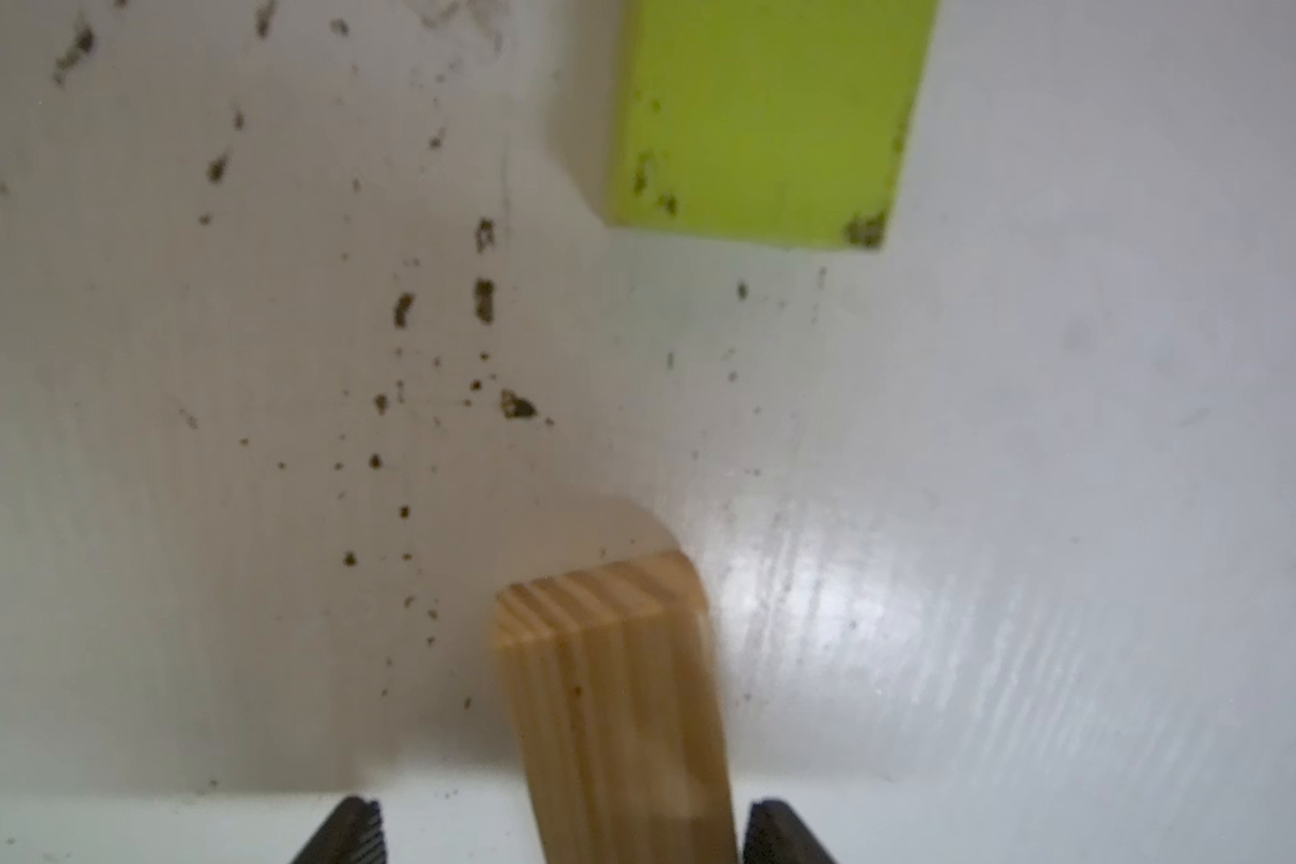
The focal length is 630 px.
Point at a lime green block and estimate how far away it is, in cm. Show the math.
Location: (780, 0)
Opposite edges: (628, 49), (918, 82)
Size in pixels = √((918 - 628)² + (82 - 49)²) = 292 px
True size ≈ 2.9 cm
Depth = focal length · true size / size in pixels = 630 · 2.9 / 292 = 6.3 cm
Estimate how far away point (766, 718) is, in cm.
10.3
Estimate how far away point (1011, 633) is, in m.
0.10
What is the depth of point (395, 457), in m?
0.09
